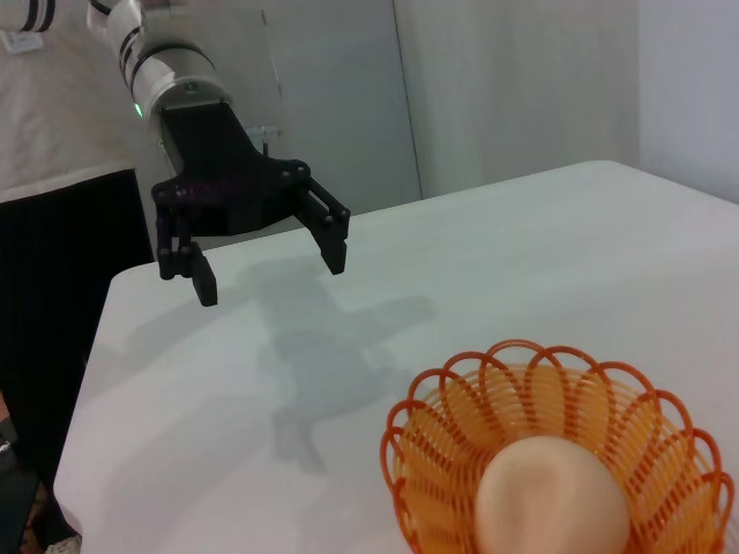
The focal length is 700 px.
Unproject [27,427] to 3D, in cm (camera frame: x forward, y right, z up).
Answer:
(126.6, -62.8, -26.7)

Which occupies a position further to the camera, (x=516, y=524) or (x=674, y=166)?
(x=674, y=166)

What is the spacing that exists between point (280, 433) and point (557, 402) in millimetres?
177

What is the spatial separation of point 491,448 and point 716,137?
53.9cm

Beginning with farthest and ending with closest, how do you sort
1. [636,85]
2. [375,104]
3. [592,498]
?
1. [375,104]
2. [636,85]
3. [592,498]

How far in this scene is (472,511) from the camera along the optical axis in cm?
31.4

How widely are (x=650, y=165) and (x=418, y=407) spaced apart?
0.632 meters

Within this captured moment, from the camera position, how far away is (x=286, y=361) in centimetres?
52.0

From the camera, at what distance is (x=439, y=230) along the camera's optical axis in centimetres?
72.7

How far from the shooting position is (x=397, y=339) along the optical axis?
0.528 m

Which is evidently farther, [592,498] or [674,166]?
[674,166]

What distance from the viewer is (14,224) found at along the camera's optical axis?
3.732 ft

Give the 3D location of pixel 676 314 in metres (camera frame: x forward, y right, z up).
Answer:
(0.509, 0.215, -0.026)

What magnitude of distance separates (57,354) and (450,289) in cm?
89.4

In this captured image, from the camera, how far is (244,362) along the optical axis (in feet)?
1.729

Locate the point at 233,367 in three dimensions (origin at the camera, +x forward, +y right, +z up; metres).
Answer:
(0.524, -0.107, -0.066)

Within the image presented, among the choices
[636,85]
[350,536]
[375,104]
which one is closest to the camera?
[350,536]

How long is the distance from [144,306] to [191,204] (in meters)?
0.329

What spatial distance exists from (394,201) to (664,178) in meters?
1.106

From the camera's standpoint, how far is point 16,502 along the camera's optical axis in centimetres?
131.2

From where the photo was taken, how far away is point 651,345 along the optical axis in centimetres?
47.6

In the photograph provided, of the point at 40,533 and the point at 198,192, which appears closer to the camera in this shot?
the point at 198,192

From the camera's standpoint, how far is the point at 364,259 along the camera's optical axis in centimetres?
68.2
